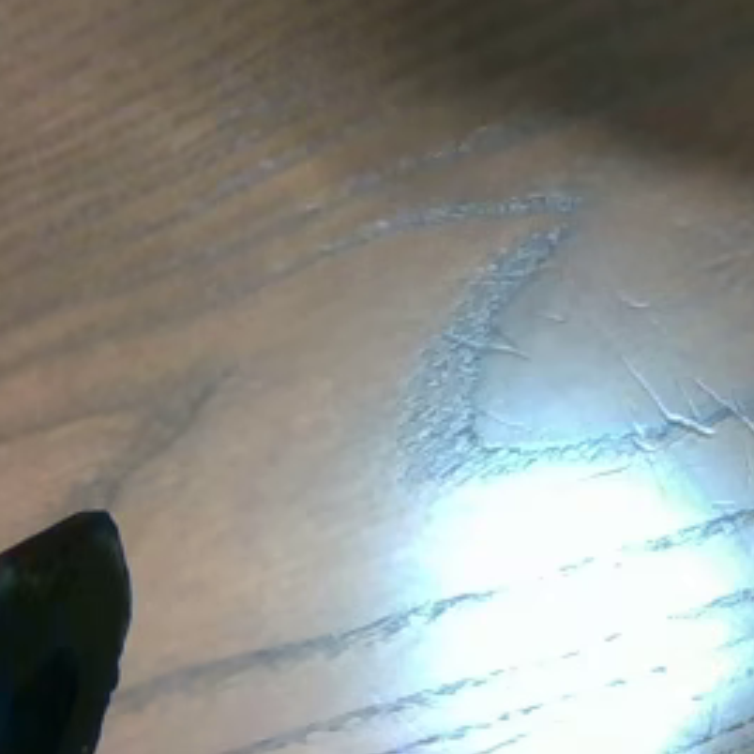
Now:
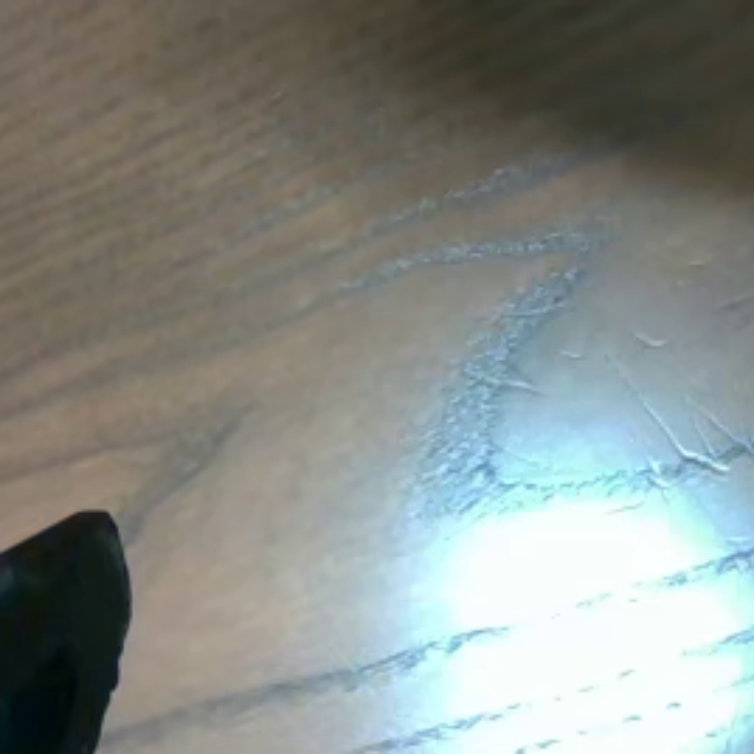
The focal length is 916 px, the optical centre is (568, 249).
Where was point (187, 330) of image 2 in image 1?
[162, 294]
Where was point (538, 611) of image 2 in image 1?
[522, 576]
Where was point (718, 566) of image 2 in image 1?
[704, 530]
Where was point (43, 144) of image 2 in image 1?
[12, 104]
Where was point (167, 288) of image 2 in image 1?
[142, 251]
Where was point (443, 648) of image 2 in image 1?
[425, 614]
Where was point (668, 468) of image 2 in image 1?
[653, 431]
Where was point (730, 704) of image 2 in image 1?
[715, 668]
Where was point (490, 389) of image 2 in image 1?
[473, 352]
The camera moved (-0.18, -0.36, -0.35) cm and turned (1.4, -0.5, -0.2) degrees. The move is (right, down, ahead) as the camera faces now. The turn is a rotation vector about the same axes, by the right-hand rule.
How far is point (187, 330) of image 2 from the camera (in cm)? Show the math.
In image 1: (162, 294)
Lens distortion: small
Without the rotation = (162, 294) rotated by (-1.4, 0.5, 0.2) degrees = (171, 315)
Shift in x = 171 - 187 = -16 px
Pixels from centre = 171 - 568 = -397 px
Depth = (focal length * move right - pixels from centre * move ahead) / shift = (916 * (-0.18) - (-397) * (-0.35)) / (-16) = (-164.88 - 138.95) / (-16) = -303.83 / (-16) = 19.0 cm
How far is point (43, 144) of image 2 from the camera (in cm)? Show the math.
In image 1: (12, 104)
Lens distortion: small
Without the rotation = (12, 104) rotated by (-1.4, 0.5, 0.2) degrees = (25, 126)
Shift in x = 25 - 43 = -18 px
Pixels from centre = 25 - 568 = -543 px
Depth = (focal length * move right - pixels from centre * move ahead) / shift = (916 * (-0.18) - (-543) * (-0.35)) / (-18) = (-164.88 - 190.05) / (-18) = -354.93 / (-18) = 19.7 cm
